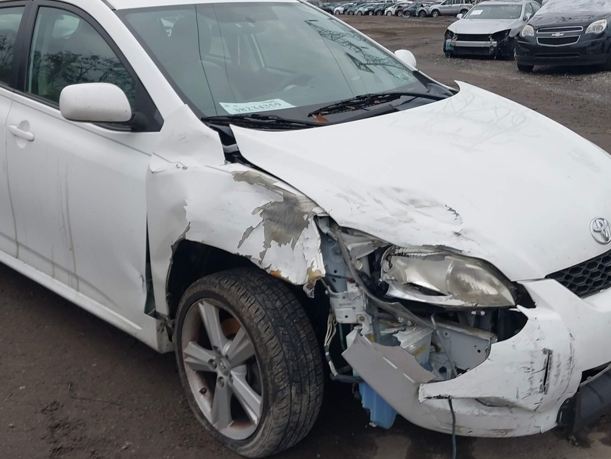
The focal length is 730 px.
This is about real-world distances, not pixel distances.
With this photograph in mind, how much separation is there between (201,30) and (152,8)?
26cm

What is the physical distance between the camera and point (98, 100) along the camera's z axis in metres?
2.92

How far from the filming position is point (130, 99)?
3.15 m

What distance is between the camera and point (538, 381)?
7.97ft

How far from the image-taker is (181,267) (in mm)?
3055

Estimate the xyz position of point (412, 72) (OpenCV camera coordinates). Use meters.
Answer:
(0.60, -0.88, 4.16)

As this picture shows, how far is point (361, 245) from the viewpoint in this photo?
2.52 metres

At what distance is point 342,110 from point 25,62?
172cm

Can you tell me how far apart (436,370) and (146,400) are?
1486 millimetres

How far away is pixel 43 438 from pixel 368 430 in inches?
54.7

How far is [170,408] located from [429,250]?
1526mm

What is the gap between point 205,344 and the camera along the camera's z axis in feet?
9.99

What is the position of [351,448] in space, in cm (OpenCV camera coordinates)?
(19, 89, 304)

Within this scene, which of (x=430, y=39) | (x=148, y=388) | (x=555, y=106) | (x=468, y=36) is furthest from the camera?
(x=430, y=39)

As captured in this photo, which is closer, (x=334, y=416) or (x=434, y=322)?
(x=434, y=322)

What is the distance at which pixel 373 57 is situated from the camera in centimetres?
406

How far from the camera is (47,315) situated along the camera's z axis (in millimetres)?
4190

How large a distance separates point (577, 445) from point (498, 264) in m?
1.13

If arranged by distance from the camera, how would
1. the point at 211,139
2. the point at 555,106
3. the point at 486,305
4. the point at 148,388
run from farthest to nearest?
the point at 555,106 > the point at 148,388 > the point at 211,139 > the point at 486,305

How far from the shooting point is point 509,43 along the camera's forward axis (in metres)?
18.5

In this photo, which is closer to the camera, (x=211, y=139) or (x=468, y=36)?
(x=211, y=139)

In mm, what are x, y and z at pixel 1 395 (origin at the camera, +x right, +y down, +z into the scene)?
(-1434, 783, 3381)

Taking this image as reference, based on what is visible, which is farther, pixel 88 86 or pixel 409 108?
pixel 409 108
